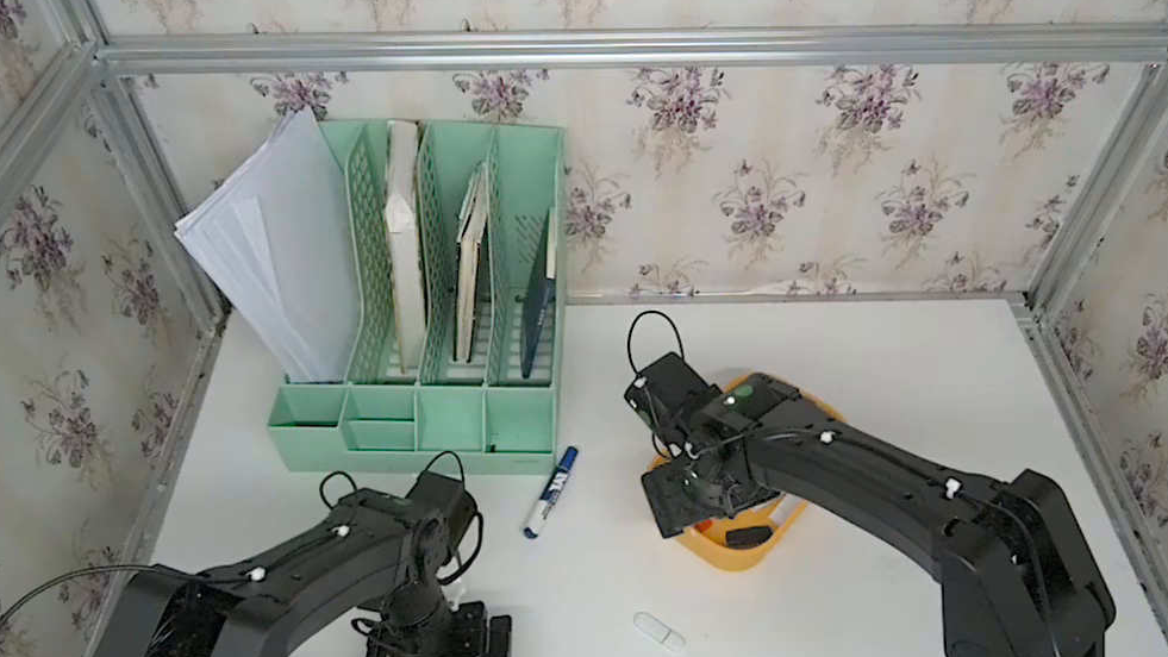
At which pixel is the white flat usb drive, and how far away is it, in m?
(755, 632), 0.923 m
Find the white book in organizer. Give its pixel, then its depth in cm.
(405, 205), 94.5 cm
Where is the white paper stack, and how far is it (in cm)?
(279, 236), 97.1 cm
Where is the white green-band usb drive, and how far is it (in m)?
(669, 606), 0.930 m
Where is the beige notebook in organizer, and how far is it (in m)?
(475, 210), 1.030 m
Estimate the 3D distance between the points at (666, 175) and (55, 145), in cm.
68.1
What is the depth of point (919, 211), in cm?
118.8
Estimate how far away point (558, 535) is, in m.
0.997
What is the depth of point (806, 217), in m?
1.186
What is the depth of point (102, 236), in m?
1.012
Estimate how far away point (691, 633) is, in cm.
91.5
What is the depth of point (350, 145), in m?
1.020
